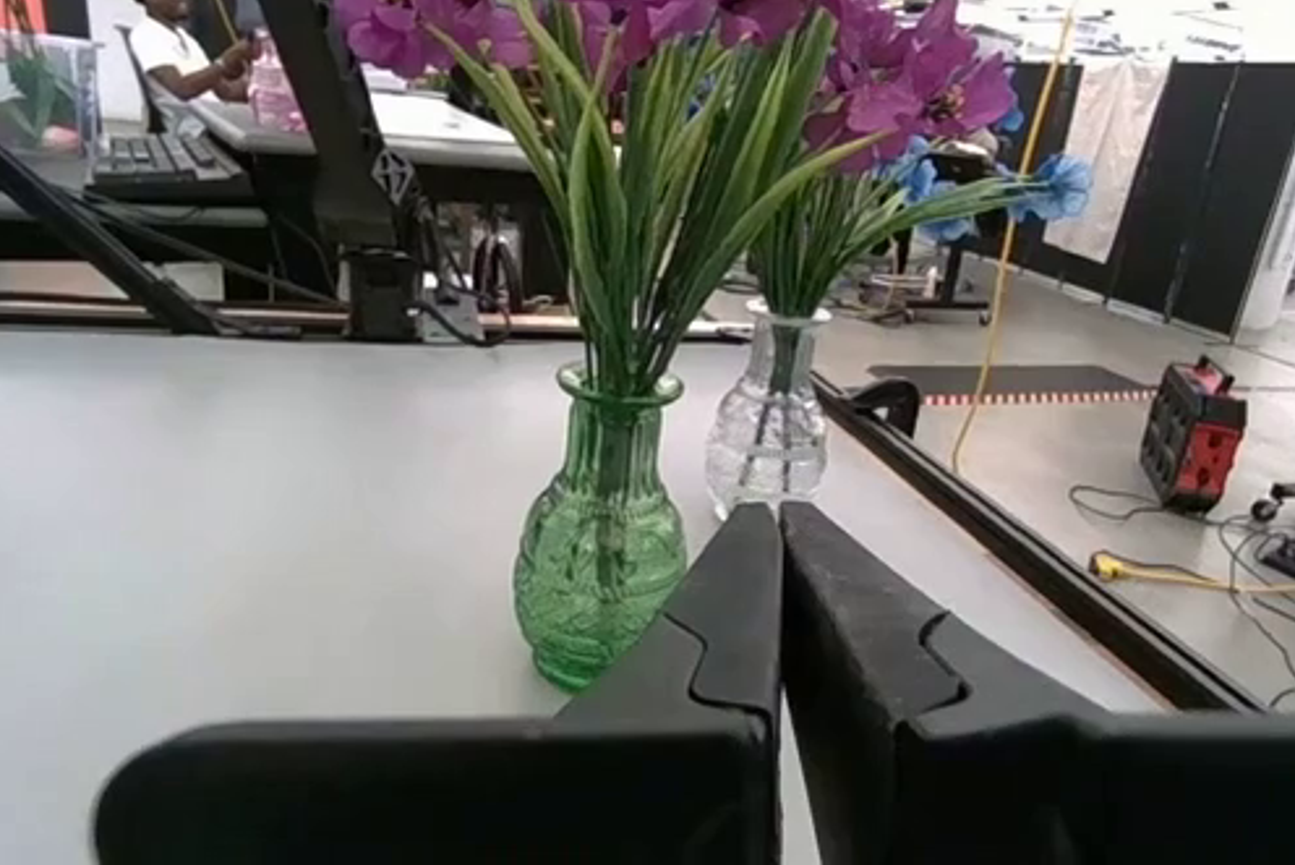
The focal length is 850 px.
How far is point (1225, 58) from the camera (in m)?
4.96
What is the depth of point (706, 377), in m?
0.76
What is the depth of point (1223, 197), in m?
5.17
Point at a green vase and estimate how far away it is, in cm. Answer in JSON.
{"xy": [599, 563], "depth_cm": 33.6}
